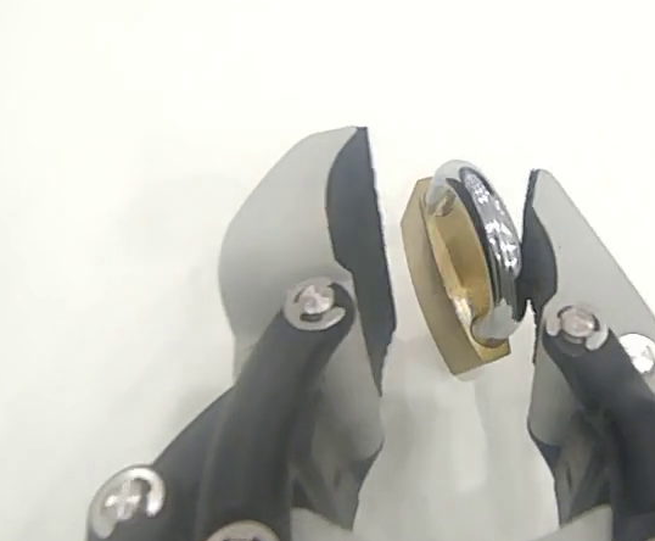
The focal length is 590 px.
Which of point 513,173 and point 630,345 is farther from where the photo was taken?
point 513,173

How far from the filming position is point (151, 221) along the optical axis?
171mm

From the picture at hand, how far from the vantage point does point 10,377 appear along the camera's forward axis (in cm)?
16.3

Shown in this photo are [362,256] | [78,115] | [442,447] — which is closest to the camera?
[362,256]

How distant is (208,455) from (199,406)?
0.080m

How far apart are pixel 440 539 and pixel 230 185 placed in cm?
10.8

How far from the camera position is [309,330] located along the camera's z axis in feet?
0.286

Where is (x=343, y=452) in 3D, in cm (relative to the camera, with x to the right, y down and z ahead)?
(0.3, 2.6, 8.8)

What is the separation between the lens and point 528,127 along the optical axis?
0.175m

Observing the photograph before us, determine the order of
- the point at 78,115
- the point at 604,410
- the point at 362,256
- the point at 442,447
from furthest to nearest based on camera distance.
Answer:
the point at 78,115
the point at 442,447
the point at 362,256
the point at 604,410

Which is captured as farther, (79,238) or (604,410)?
(79,238)

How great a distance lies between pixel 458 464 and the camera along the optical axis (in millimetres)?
154

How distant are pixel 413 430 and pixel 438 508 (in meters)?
0.020

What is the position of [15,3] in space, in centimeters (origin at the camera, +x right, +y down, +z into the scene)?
(-9.4, -8.0, 18.8)

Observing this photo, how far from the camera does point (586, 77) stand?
7.07 inches

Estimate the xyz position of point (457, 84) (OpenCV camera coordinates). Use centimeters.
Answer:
(4.0, -6.0, 18.0)

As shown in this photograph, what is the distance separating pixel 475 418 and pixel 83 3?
0.169 metres

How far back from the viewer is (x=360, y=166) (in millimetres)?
118

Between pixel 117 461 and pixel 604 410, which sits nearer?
pixel 604 410

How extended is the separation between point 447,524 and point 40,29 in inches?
7.11

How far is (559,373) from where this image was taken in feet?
0.268

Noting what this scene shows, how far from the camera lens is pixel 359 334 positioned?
0.292 feet

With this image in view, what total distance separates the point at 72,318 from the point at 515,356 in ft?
0.377
